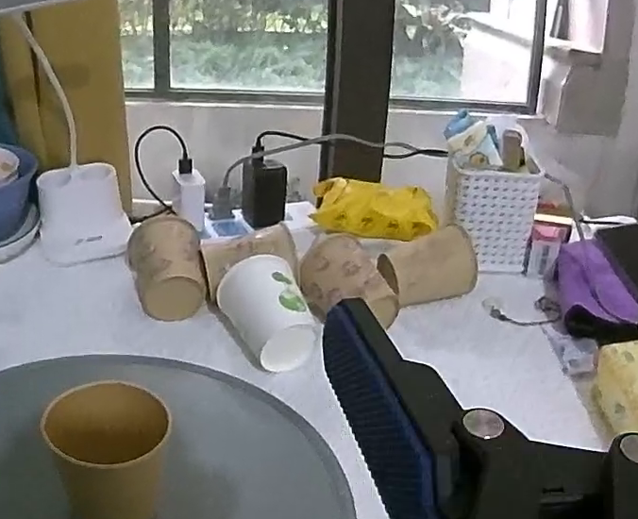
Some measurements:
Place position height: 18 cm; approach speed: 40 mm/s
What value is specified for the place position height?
18 cm
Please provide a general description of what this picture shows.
A black gripper is positioned over a white table holding several paper cups, a yellow plastic bag, a white basket and charging cables, with windows behind them.
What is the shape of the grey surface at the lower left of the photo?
Round
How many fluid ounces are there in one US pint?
There are 16 US fluid ounces in one US pint.
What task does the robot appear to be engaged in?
Handling or sorting paper cups
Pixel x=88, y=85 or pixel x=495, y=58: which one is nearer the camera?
Pixel x=88, y=85 is the nearer one.
